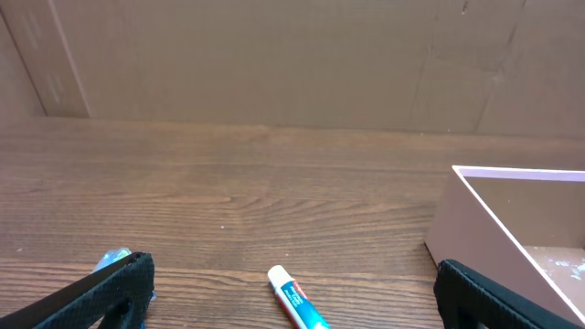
1. How far off is the toothpaste tube from the hand's fingertips, in inches? Digits only.
6.6
